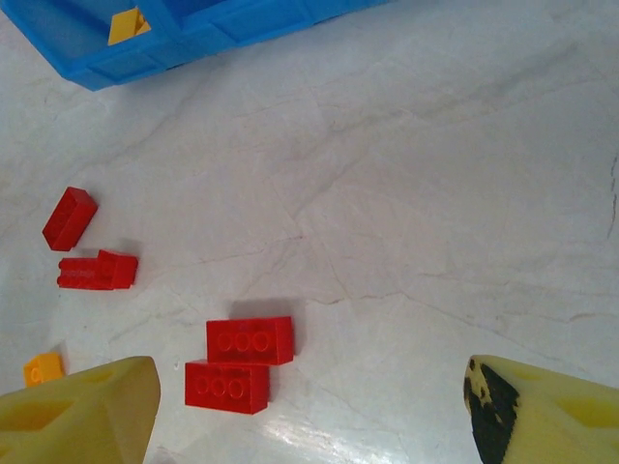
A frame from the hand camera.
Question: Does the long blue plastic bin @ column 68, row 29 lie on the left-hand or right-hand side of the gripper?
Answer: left

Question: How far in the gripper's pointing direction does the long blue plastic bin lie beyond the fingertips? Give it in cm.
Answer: ~34.5 cm

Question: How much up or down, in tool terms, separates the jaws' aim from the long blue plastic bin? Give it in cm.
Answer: up by 8.9 cm

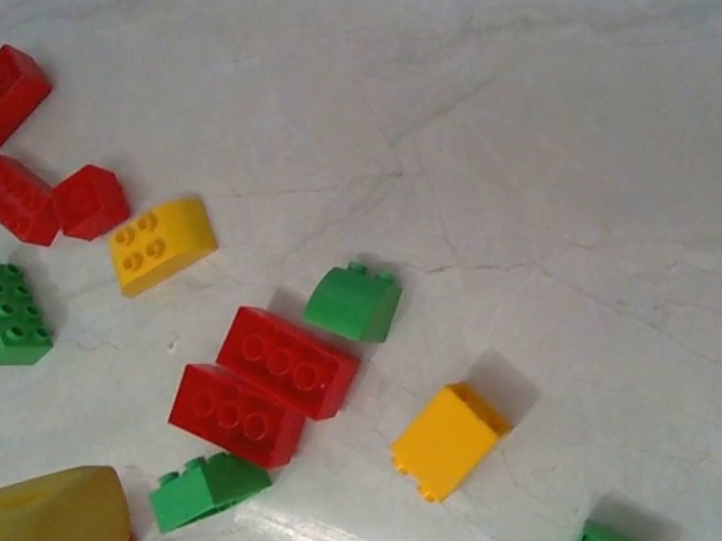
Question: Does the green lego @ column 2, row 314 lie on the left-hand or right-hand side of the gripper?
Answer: left

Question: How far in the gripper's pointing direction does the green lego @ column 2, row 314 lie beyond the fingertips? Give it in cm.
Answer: ~23.4 cm

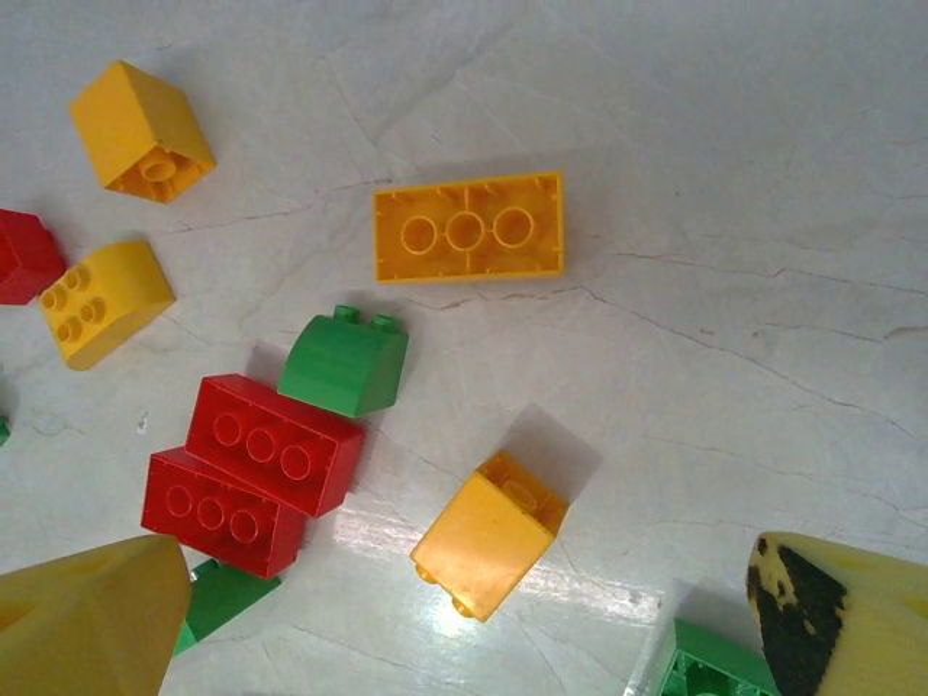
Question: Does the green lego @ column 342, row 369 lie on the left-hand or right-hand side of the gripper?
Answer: left

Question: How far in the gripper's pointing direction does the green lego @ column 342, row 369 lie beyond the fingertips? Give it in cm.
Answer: ~10.2 cm

